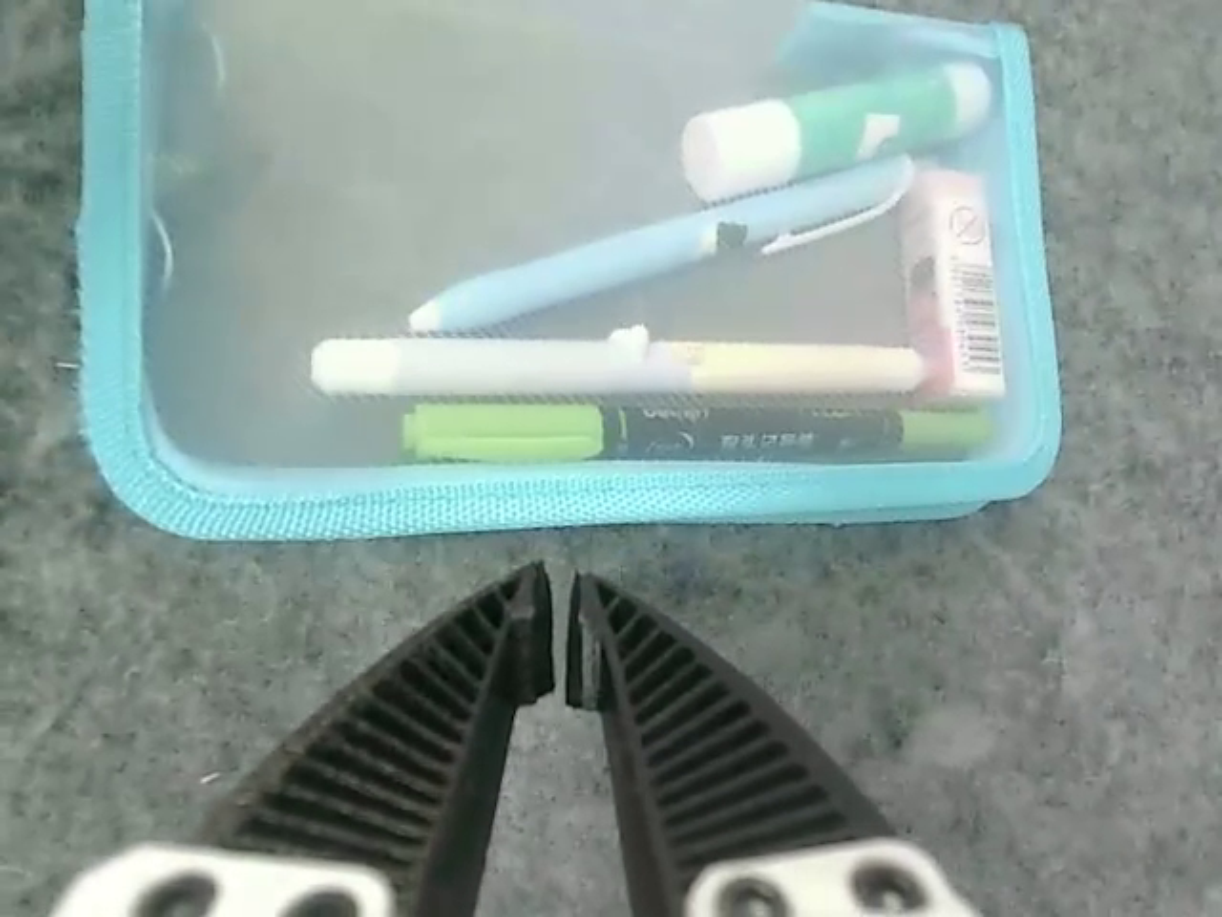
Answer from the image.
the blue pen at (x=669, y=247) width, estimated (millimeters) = 13
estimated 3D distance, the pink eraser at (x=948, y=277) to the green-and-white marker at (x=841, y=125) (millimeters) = 48
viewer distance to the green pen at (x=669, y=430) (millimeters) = 192
